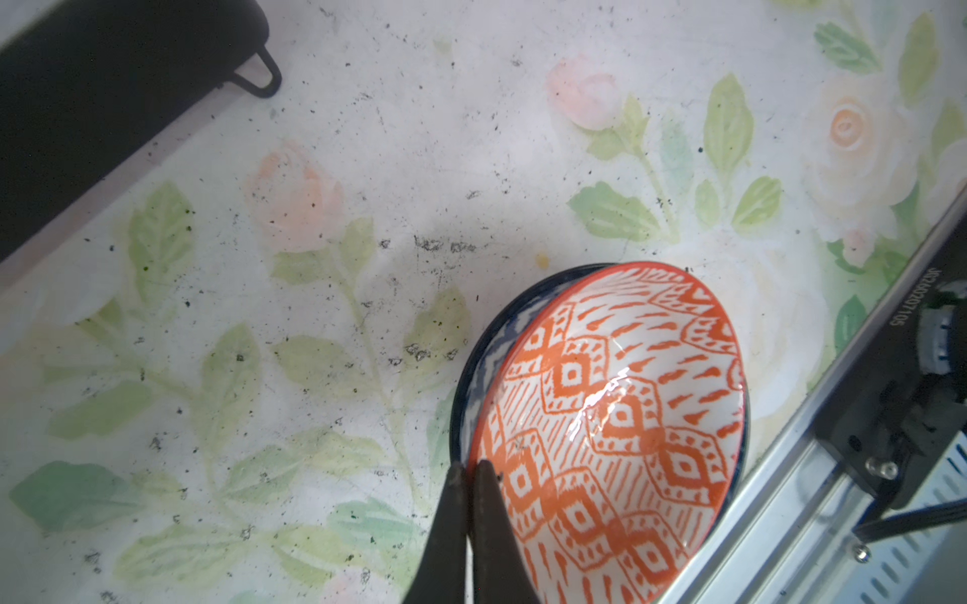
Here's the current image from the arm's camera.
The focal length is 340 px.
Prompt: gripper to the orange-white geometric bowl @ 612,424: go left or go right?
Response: Right.

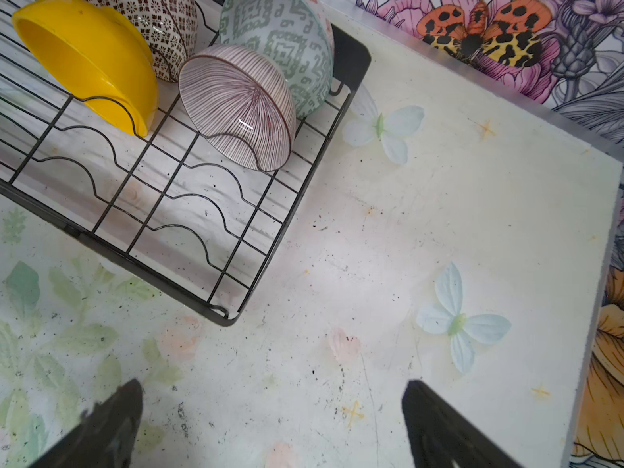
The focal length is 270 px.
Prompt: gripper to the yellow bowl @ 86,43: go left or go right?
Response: Left.

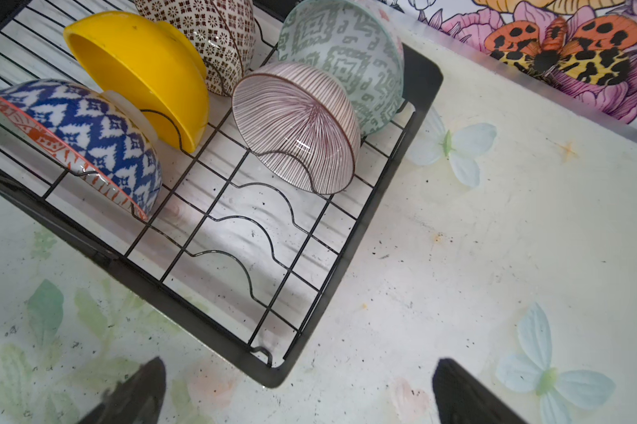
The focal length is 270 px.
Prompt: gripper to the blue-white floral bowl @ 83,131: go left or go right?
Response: Left.

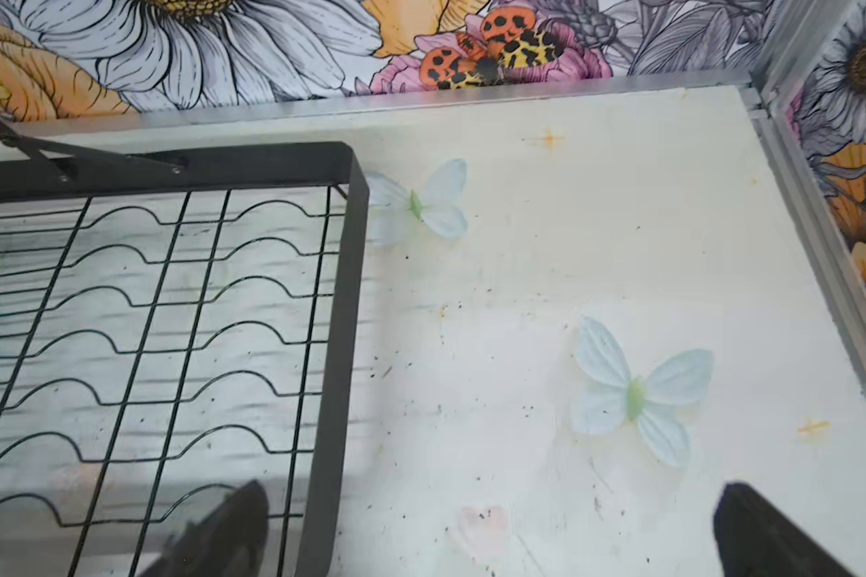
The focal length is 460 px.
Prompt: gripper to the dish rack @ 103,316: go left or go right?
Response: Left.

